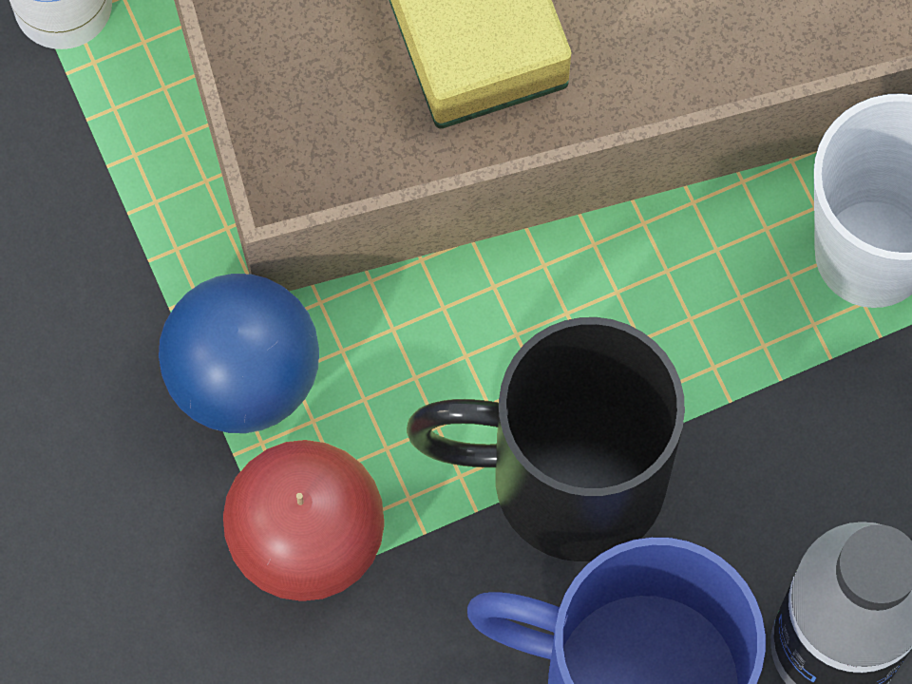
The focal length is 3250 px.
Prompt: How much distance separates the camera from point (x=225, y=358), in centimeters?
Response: 132

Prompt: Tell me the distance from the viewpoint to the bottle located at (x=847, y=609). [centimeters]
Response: 123

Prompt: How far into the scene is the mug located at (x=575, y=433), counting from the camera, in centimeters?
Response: 137

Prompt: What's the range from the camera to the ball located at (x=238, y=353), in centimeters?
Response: 132

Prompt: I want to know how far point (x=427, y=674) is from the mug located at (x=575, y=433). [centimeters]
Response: 12

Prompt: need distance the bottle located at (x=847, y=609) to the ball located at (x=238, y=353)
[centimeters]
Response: 27

